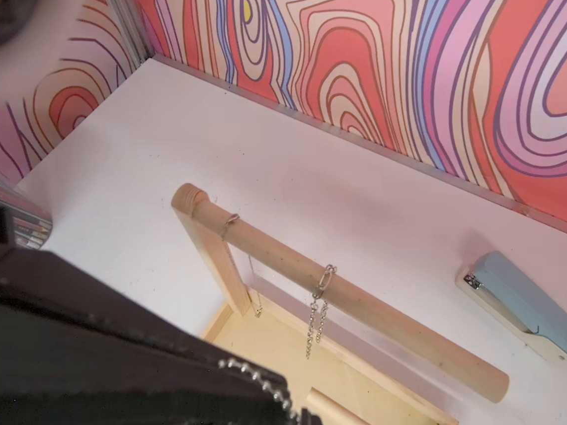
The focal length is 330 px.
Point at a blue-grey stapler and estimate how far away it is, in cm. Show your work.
Position in the image: (494, 282)
Opposite edges: (505, 325), (538, 287)
Size in the image = sqrt((538 - 505)**2 + (325 - 287)**2) = 50 px
True size ~ 6.2 cm
Distance = focal length * true size / size in the image = 330 * 6.2 / 50 = 40.9 cm
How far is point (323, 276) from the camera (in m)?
0.215
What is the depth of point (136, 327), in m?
0.086
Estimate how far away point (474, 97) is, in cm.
47.1
